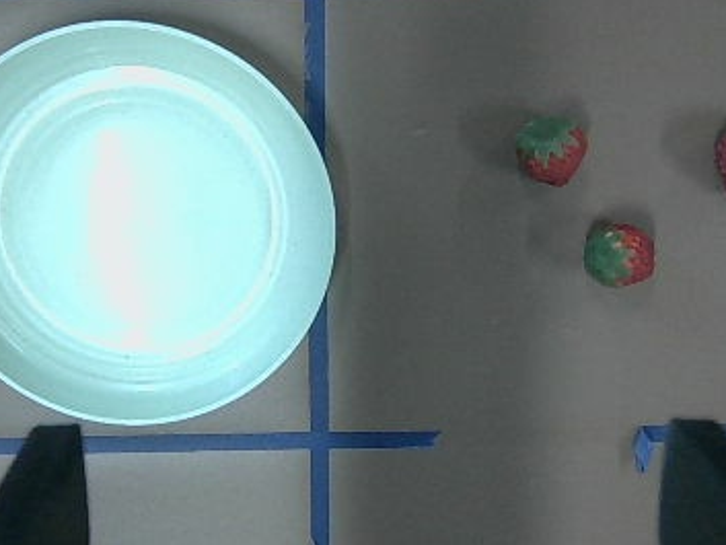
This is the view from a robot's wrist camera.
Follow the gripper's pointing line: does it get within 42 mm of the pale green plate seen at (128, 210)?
Nope.
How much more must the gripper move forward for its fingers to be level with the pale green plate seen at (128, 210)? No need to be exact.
Looks like 31 cm.
